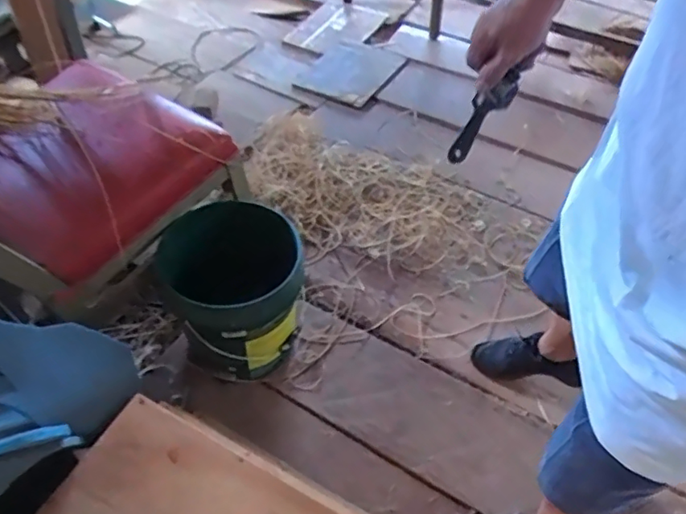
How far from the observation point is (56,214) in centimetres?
108.3

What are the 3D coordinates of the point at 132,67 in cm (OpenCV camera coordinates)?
(-77.9, -70.4, 212.6)

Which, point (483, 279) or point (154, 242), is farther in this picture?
point (483, 279)

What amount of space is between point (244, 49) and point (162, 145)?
47.73 inches

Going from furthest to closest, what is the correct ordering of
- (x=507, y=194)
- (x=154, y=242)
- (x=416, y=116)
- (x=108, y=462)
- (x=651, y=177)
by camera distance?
(x=416, y=116), (x=507, y=194), (x=154, y=242), (x=108, y=462), (x=651, y=177)

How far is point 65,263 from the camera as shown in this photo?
1.120 metres

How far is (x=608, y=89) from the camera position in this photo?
76.15 inches

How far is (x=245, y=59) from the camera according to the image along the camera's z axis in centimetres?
216.7

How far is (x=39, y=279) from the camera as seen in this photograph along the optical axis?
1.062m

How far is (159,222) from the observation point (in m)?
1.192

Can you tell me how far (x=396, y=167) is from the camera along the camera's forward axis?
1.784m

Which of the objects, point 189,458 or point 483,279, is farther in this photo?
point 483,279

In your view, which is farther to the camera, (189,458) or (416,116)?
(416,116)

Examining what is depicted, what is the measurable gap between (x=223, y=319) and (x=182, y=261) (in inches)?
9.90

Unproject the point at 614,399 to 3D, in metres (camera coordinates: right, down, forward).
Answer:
(0.268, 0.141, 0.558)

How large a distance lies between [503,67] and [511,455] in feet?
2.899

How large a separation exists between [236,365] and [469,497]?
22.27 inches

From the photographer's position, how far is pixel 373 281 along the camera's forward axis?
5.004 ft

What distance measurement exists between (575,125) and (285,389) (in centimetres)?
138.9

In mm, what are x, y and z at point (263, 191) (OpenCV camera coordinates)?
(-223, -184, 1609)

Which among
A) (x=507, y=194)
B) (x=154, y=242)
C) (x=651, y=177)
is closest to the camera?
(x=651, y=177)

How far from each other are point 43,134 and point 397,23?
177.0 cm

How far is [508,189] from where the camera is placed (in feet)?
5.667
